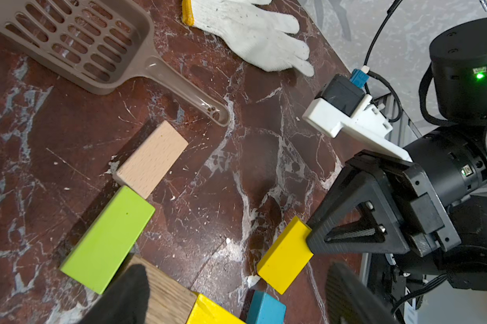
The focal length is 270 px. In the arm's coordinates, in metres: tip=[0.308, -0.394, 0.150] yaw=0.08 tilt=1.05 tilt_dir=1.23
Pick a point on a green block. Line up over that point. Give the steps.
Green block: at (93, 263)
Going straight down, the gripper lands at: (130, 269)
Gap right in the image ≈ -0.029 m
Gap up in the image ≈ 0.004 m
Image right, in the arm's axes = (cos(yaw), sin(yaw)) = (cos(0.08), sin(0.08)) = (0.997, 0.080)
Image up, in the arm's axes = (-sin(yaw), cos(yaw)) = (-0.080, 0.997)
Move = gap right × image right + gap up × image up = -0.029 × (0.997, 0.080) + 0.004 × (-0.080, 0.997) = (-0.029, 0.002) m
Goal = tip + move = (0.308, -0.394) + (-0.029, 0.002) = (0.279, -0.392) m
Distance to move = √((-0.029)² + 0.002²) = 0.029 m
Lined up before the move (within 0.02 m)? 0.029 ≥ 0.02, so no
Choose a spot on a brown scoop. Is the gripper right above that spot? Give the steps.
Brown scoop: at (77, 24)
Going straight down, the gripper lands at: (130, 269)
Gap right in the image ≈ -0.075 m
Gap up in the image ≈ 0.176 m
Image right, in the arm's axes = (cos(yaw), sin(yaw)) = (cos(0.08), sin(0.08)) = (0.997, 0.080)
Image up, in the arm's axes = (-sin(yaw), cos(yaw)) = (-0.080, 0.997)
Move = gap right × image right + gap up × image up = -0.075 × (0.997, 0.080) + 0.176 × (-0.080, 0.997) = (-0.089, 0.169) m
Goal = tip + move = (0.308, -0.394) + (-0.089, 0.169) = (0.219, -0.225) m
Distance to move = √((-0.089)² + 0.169²) = 0.191 m
Lined up (within 0.02 m)? 0.191 ≥ 0.02, so no
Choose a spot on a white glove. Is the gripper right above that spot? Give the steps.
White glove: at (219, 10)
Going straight down, the gripper lands at: (130, 269)
Gap right in the image ≈ 0.058 m
Gap up in the image ≈ 0.267 m
Image right, in the arm's axes = (cos(yaw), sin(yaw)) = (cos(0.08), sin(0.08)) = (0.997, 0.080)
Image up, in the arm's axes = (-sin(yaw), cos(yaw)) = (-0.080, 0.997)
Move = gap right × image right + gap up × image up = 0.058 × (0.997, 0.080) + 0.267 × (-0.080, 0.997) = (0.036, 0.271) m
Goal = tip + move = (0.308, -0.394) + (0.036, 0.271) = (0.344, -0.123) m
Distance to move = √(0.036² + 0.271²) = 0.273 m
Lined up (within 0.02 m)? 0.273 ≥ 0.02, so no
